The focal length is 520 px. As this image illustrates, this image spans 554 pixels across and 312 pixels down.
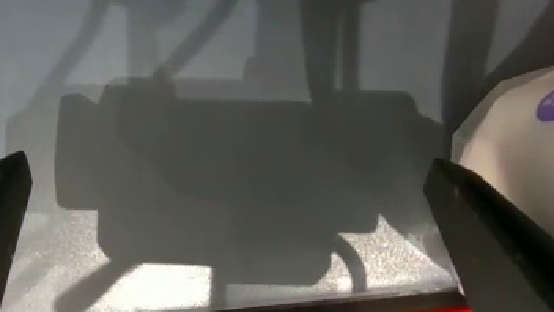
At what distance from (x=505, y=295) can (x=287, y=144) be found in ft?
0.24

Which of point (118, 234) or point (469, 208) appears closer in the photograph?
point (469, 208)

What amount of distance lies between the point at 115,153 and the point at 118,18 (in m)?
0.04

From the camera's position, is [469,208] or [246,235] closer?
[469,208]

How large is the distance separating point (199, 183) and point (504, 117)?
3.24 inches

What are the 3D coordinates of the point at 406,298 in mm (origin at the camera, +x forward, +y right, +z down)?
(166, 40, 44)

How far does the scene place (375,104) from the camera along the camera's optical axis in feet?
0.51

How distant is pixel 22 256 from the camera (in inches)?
5.71

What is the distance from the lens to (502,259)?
0.336 feet

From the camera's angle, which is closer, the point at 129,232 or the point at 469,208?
the point at 469,208

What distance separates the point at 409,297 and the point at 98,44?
0.12 m

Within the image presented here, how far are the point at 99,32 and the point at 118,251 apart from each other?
6.4cm

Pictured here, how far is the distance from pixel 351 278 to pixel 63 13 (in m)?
0.12

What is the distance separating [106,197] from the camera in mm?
149

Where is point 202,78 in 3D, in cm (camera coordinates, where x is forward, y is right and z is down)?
(14.9, -2.2, -2.2)

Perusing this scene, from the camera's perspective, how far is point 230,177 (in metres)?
0.15

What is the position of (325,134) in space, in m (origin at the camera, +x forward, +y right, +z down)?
(0.156, 0.013, -0.006)

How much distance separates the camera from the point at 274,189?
6.14 inches

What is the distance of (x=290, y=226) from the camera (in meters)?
0.16

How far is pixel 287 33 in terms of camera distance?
151mm

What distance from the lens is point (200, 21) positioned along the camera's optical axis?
0.484 ft
